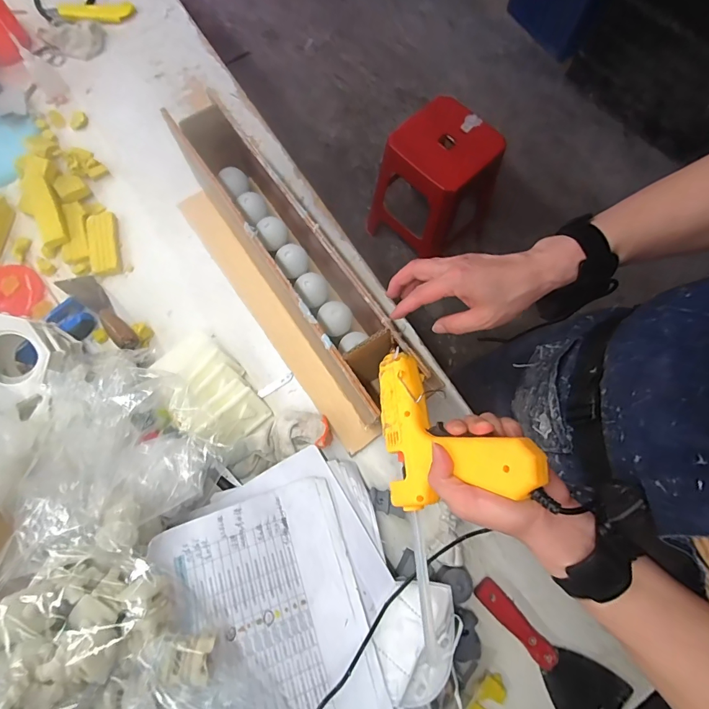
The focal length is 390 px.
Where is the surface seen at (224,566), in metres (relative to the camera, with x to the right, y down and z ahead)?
(-0.151, 0.245, 0.454)

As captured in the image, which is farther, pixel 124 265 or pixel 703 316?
pixel 124 265

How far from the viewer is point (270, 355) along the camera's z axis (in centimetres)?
62.0

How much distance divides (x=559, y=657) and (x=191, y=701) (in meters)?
0.445

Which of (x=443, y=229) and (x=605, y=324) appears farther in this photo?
(x=443, y=229)

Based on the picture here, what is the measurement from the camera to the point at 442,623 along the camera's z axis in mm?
452

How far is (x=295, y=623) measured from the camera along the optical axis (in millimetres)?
451

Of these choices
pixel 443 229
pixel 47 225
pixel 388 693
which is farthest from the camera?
pixel 443 229

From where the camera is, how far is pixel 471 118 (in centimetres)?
116.6

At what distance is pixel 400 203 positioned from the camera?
1.656 meters

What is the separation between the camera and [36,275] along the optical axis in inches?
25.52

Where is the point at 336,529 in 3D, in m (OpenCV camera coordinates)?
(-0.023, 0.224, 0.500)

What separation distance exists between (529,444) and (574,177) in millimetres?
1884

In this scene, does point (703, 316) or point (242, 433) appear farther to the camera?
point (242, 433)

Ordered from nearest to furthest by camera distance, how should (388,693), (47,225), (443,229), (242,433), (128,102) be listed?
1. (388,693)
2. (242,433)
3. (47,225)
4. (128,102)
5. (443,229)

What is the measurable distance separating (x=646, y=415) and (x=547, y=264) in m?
0.156

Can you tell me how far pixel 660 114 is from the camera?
1.556 meters

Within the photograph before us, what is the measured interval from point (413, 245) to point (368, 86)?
0.885 metres

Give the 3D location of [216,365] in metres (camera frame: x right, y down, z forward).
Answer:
(-0.203, 0.016, 0.576)

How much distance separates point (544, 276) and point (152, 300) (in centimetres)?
58.5

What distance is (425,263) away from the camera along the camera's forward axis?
41.9 cm

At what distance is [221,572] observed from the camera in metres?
0.451

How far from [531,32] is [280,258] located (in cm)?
221.0
